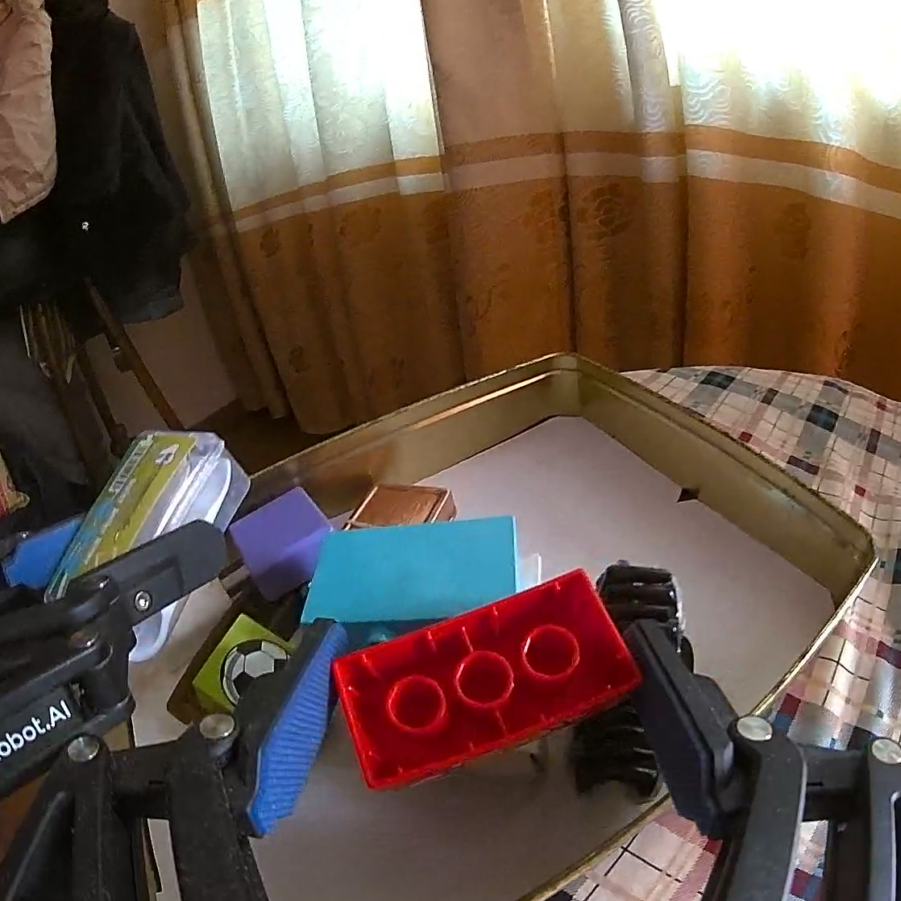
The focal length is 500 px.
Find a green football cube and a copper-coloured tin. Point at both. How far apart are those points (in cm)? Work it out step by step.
Green football cube: pixel (243, 665), depth ≈ 13.8 cm
Copper-coloured tin: pixel (400, 504), depth ≈ 22.6 cm
Offset across the image ≈ 6.3 cm
Depth offset = 22.6 − 13.8 = 8.8 cm
Straight-line distance = √(offset across the image² + depth offset²) = √(6.3² + 8.8²) = 10.8 cm
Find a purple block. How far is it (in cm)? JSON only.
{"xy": [284, 540], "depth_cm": 18.5}
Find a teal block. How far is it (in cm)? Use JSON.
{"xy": [413, 560], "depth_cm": 14.6}
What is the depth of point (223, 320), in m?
1.40
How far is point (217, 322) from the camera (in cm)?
142.0
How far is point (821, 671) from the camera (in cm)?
15.8
